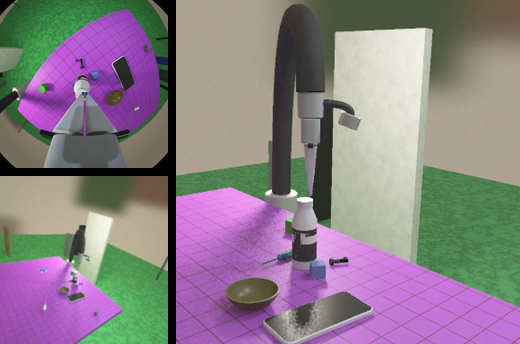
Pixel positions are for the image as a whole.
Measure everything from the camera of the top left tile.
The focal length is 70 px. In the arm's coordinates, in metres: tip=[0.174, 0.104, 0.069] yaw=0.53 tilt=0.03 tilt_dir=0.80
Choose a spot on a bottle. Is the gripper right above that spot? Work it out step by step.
Bottle: at (81, 85)
Going straight down, the gripper lands at: (84, 91)
Offset right in the image ≈ -0.006 m
Offset up in the image ≈ 0.006 m
Image right, in the arm's axes = (cos(yaw), sin(yaw)) = (cos(0.53), sin(0.53)) = (0.863, 0.506)
Image up, in the arm's axes = (-sin(yaw), cos(yaw)) = (-0.506, 0.863)
Move = offset right × image right + offset up × image up = -0.006 × (0.863, 0.506) + 0.006 × (-0.506, 0.863) = (-0.008, 0.002) m
New position = tip + move = (0.174, 0.104) + (-0.008, 0.002) = (0.166, 0.106) m
Distance to move = √((-0.008)² + 0.002²) = 0.008 m
Lined up (within 0.02 m)? 0.008 < 0.02, so yes
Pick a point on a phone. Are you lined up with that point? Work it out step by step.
Phone: at (123, 73)
Going straight down, the gripper lands at: (84, 91)
Offset right in the image ≈ 0.176 m
Offset up in the image ≈ 0.023 m
Image right, in the arm's axes = (cos(yaw), sin(yaw)) = (cos(0.53), sin(0.53)) = (0.863, 0.506)
Image up, in the arm's axes = (-sin(yaw), cos(yaw)) = (-0.506, 0.863)
Move = offset right × image right + offset up × image up = 0.176 × (0.863, 0.506) + 0.023 × (-0.506, 0.863) = (0.140, 0.109) m
New position = tip + move = (0.174, 0.104) + (0.140, 0.109) = (0.314, 0.213) m
Distance to move = √(0.140² + 0.109²) = 0.177 m
Lined up (within 0.02 m)? 0.177 ≥ 0.02, so no
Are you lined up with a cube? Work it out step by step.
Cube: at (95, 74)
Going straight down, the gripper lands at: (84, 91)
Offset right in the image ≈ 0.042 m
Offset up in the image ≈ 0.017 m
Image right, in the arm's axes = (cos(yaw), sin(yaw)) = (cos(0.53), sin(0.53)) = (0.863, 0.506)
Image up, in the arm's axes = (-sin(yaw), cos(yaw)) = (-0.506, 0.863)
Move = offset right × image right + offset up × image up = 0.042 × (0.863, 0.506) + 0.017 × (-0.506, 0.863) = (0.028, 0.036) m
New position = tip + move = (0.174, 0.104) + (0.028, 0.036) = (0.202, 0.140) m
Distance to move = √(0.028² + 0.036²) = 0.046 m
Lined up (within 0.02 m)? 0.046 ≥ 0.02, so no
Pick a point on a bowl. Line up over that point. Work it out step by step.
Bowl: at (115, 97)
Going straight down, the gripper lands at: (84, 91)
Offset right in the image ≈ 0.154 m
Offset up in the image ≈ -0.099 m
Image right, in the arm's axes = (cos(yaw), sin(yaw)) = (cos(0.53), sin(0.53)) = (0.863, 0.506)
Image up, in the arm's axes = (-sin(yaw), cos(yaw)) = (-0.506, 0.863)
Move = offset right × image right + offset up × image up = 0.154 × (0.863, 0.506) + (-0.099) × (-0.506, 0.863) = (0.183, -0.008) m
New position = tip + move = (0.174, 0.104) + (0.183, -0.008) = (0.357, 0.096) m
Distance to move = √(0.183² + (-0.008)²) = 0.183 m
Lined up before moving (within 0.02 m)? 0.183 ≥ 0.02, so no
